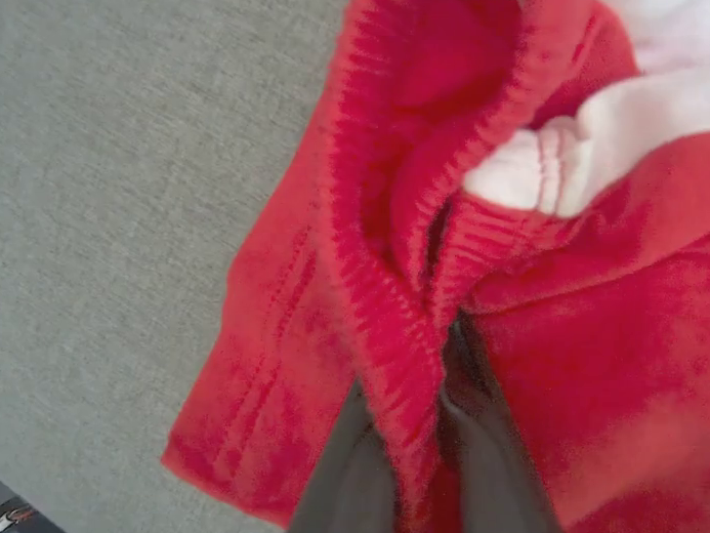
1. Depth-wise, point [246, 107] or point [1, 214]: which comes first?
Point [246, 107]
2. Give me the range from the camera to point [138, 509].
About 175 mm
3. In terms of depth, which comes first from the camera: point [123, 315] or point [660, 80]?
Point [660, 80]
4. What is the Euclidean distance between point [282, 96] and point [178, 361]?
About 84 mm
